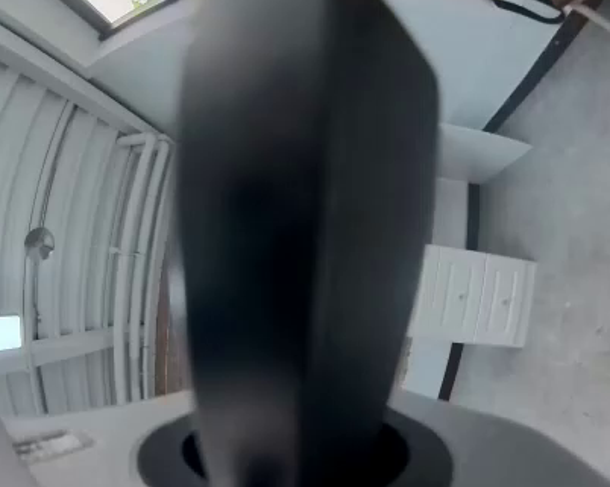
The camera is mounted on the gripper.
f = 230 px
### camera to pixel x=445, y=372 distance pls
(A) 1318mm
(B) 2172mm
A

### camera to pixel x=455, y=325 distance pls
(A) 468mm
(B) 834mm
B

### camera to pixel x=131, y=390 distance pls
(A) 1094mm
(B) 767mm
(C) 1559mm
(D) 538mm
C

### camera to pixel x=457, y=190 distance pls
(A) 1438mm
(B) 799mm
A

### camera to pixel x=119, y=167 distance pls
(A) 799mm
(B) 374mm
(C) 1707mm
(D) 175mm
C

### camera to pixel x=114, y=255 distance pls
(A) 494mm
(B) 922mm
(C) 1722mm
C

